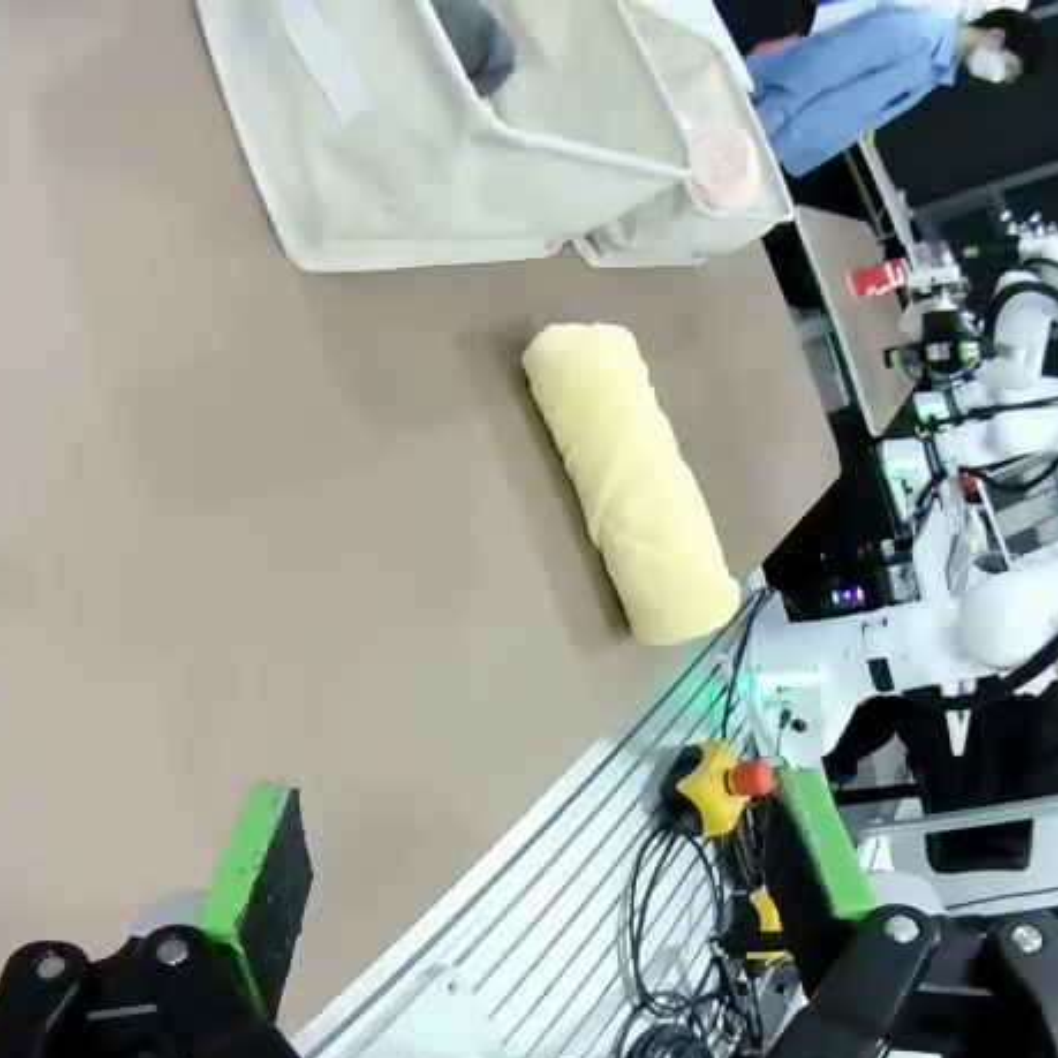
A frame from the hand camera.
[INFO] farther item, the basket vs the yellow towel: The yellow towel
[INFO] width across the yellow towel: 7.4 centimeters
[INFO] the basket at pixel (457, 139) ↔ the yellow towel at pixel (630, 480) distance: 24.7 centimeters
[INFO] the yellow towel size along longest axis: 21.8 centimeters
